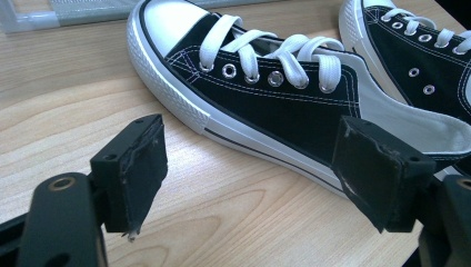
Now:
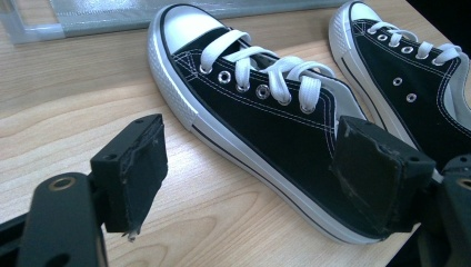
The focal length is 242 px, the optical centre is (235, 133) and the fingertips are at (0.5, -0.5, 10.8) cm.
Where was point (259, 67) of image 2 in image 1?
[259, 52]
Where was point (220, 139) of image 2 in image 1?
[233, 134]
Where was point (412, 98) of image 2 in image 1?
[430, 90]
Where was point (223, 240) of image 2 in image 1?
[228, 241]
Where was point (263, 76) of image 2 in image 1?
[274, 62]
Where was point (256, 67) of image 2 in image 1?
[257, 53]
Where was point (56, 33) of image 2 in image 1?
[50, 22]
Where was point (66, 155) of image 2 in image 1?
[61, 151]
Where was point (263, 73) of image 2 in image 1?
[273, 60]
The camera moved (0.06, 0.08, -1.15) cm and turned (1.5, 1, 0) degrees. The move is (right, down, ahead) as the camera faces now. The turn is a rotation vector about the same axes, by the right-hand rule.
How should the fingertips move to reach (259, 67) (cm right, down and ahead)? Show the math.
Match in image 1: (259, 52)
Lens distortion: small
Without the rotation = (259, 52) rotated by (-1.5, -1, 0) degrees = (255, 59)
Disparity in y = 59 - 67 = -8 px, too small to triangulate
Estimated depth: about 18.2 cm
Right of the camera = (x - centre x) * depth / focal length = (259 - 235) * 18.2 / 242 = 1.8 cm
Down from the camera = (y - centre y) * depth / focal length = (67 - 133) * 18.2 / 242 = -5.0 cm
From the fingertips = (right, down, depth) - fingertips = (1.8, -5.0, 18.2) - (0.5, -0.5, 10.8) = (1.3, -4.5, 7.4) cm
Is that point where the fingertips would close? no
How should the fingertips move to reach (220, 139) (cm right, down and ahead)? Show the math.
Match in image 1: (233, 134)
Lens distortion: small
Without the rotation = (233, 134) rotated by (-1.5, -1, 0) degrees = (229, 140)
Disparity in x = 229 - 220 = 9 px, too small to triangulate
Estimated depth: about 17.8 cm
Right of the camera = (x - centre x) * depth / focal length = (220 - 235) * 17.8 / 242 = -1.1 cm
Down from the camera = (y - centre y) * depth / focal length = (139 - 133) * 17.8 / 242 = 0.4 cm
From the fingertips = (right, down, depth) - fingertips = (-1.1, 0.4, 17.8) - (0.5, -0.5, 10.8) = (-1.6, 0.9, 7.0) cm
Is that point where the fingertips would close? no
